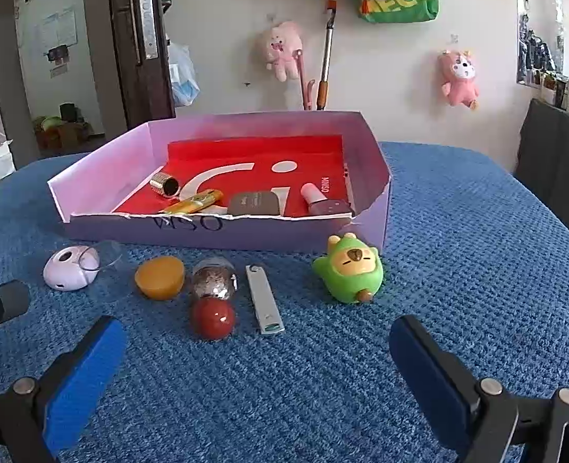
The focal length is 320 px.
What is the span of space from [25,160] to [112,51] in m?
1.317

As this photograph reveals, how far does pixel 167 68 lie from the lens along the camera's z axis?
687 mm

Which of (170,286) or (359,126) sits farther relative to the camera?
(359,126)

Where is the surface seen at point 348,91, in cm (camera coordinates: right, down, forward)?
(26.9, -56.7, 120.9)

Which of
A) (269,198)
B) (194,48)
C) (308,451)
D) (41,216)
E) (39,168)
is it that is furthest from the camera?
(194,48)

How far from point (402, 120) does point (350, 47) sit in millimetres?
370

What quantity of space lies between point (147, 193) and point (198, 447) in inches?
12.33

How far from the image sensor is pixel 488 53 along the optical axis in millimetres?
1001

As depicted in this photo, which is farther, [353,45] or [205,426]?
[353,45]

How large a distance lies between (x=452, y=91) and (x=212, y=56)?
1.012 m

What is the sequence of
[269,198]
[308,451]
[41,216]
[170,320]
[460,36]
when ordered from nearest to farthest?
1. [308,451]
2. [170,320]
3. [269,198]
4. [41,216]
5. [460,36]

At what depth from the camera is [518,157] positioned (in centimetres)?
120.3

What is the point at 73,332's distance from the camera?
0.601 feet

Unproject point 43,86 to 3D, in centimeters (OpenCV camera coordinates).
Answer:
(-349.1, -214.8, 334.7)

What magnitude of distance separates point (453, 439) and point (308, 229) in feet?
0.615

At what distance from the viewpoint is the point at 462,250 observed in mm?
248

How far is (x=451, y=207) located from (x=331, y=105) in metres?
1.064

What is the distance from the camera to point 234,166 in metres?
0.423

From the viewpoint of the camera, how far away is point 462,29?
973 millimetres

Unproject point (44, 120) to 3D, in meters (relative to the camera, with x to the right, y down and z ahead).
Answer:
(-3.445, -1.614, 3.473)

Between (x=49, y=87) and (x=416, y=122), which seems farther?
(x=49, y=87)

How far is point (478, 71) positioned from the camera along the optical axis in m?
1.053

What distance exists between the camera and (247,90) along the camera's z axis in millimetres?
1279
